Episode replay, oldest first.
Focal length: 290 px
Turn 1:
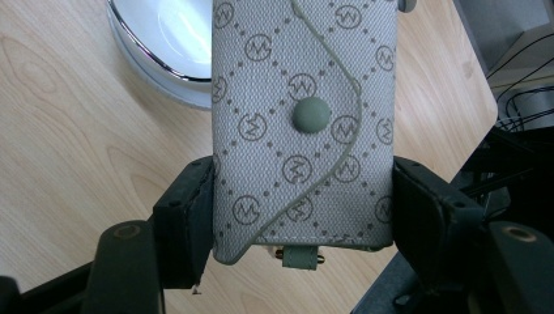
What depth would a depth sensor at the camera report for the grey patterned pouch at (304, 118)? 80 millimetres
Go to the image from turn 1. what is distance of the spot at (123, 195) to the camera 226 millimetres
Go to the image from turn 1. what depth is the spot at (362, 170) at 83 millimetres
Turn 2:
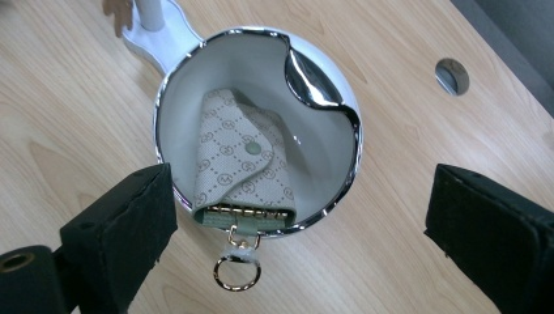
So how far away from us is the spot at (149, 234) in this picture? 76 millimetres
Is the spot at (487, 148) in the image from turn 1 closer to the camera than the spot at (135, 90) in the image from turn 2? No
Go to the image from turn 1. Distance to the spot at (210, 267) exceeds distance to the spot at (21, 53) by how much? 55 millimetres
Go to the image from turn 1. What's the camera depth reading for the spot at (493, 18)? 1384 millimetres
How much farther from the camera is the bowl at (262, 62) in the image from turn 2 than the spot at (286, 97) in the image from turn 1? 106 millimetres
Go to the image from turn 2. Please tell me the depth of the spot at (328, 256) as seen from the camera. 258 millimetres
